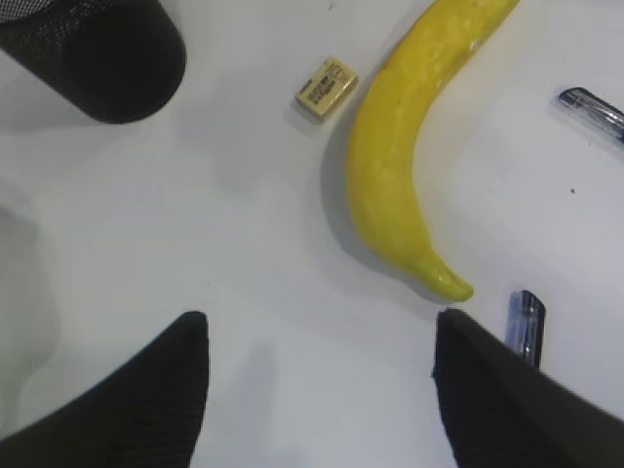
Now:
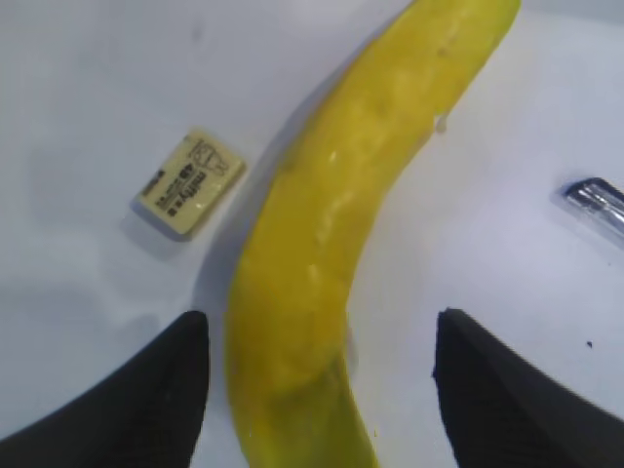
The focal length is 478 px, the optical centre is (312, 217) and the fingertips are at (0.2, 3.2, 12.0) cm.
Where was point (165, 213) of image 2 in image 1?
[311, 102]
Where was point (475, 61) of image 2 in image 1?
[496, 11]
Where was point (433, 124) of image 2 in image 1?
[470, 46]
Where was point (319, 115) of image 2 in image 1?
[404, 40]
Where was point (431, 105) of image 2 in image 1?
[469, 35]
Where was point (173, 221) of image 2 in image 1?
[315, 107]
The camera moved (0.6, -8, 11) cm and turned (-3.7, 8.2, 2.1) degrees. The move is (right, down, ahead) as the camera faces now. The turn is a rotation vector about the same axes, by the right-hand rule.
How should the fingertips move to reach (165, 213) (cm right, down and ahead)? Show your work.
In image 1: (311, 102)
Lens distortion: small
Without the rotation = (311, 102) rotated by (3.7, -8.2, -2.1) degrees = (236, 69)
Shift in y = 69 - 213 = -144 px
Pixels from centre = 69 - 217 = -148 px
Depth = (focal length * move down - pixels from centre * move ahead) / shift = (478 * (-8) - (-148) * 11) / (-144) = (-3824 - (-1628)) / (-144) = -2196 / (-144) = 15.2 cm
Right of the camera = (x - centre x) * depth / focal length = (165 - 312) * 15.2 / 478 = -4.7 cm
Down from the camera = (y - centre y) * depth / focal length = (213 - 217) * 15.2 / 478 = -0.1 cm
From the fingertips = (right, down, depth) - fingertips = (-4.7, -0.1, 15.2) - (0.2, 3.2, 12.0) = (-4.9, -3.3, 3.2) cm
Would closing now pinch that exact spot? no
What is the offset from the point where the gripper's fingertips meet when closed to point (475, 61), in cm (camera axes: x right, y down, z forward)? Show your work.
In image 1: (496, 11)
Lens distortion: small
Without the rotation = (496, 11) rotated by (3.7, -8.2, -2.1) degrees = (417, -22)
Shift in y = -22 - 61 = -83 px
Pixels from centre = -22 - 217 = -239 px
Depth = (focal length * move down - pixels from centre * move ahead) / shift = (478 * (-8) - (-239) * 11) / (-83) = (-3824 - (-2629)) / (-83) = -1195 / (-83) = 14.4 cm
Right of the camera = (x - centre x) * depth / focal length = (475 - 312) * 14.4 / 478 = 4.9 cm
Down from the camera = (y - centre y) * depth / focal length = (61 - 217) * 14.4 / 478 = -4.7 cm
From the fingertips = (right, down, depth) - fingertips = (4.9, -4.7, 14.4) - (0.2, 3.2, 12.0) = (4.7, -7.9, 2.4) cm
Would closing now pinch that exact spot? no
